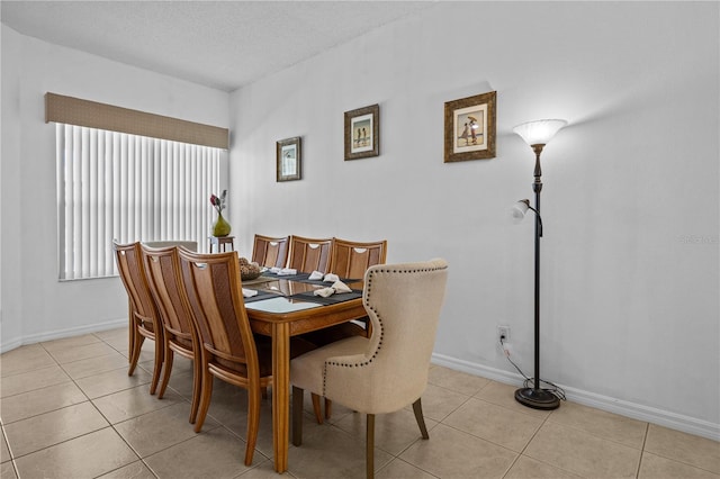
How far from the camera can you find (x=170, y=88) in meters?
4.47

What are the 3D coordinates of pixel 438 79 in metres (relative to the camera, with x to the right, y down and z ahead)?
(0.61, -1.25, 3.03)

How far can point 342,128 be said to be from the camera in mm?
3744

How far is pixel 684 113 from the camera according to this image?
2078 millimetres

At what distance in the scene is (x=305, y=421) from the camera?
2170mm

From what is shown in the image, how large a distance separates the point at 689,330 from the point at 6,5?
515 centimetres

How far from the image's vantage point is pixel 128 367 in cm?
298

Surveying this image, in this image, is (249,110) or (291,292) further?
(249,110)

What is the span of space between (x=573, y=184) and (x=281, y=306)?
193cm

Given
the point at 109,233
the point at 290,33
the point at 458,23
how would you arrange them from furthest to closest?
the point at 109,233
the point at 290,33
the point at 458,23

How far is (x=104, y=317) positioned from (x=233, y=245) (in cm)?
154

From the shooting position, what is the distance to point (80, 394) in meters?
2.48

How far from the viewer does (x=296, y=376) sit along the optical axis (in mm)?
1831

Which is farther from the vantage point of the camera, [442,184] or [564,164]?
[442,184]

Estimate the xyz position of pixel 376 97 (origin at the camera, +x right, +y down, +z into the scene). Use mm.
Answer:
(145, -1263, 3443)

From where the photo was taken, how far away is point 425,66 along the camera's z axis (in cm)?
310

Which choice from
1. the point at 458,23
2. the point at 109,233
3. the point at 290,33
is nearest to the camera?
the point at 458,23

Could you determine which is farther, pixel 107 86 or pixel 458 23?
pixel 107 86

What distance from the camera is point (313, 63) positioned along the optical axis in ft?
13.0

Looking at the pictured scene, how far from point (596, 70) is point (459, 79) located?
36.0 inches

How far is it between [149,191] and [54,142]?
3.10ft

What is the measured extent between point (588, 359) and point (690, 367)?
0.48 metres

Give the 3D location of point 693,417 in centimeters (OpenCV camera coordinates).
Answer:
(178, 95, 207)
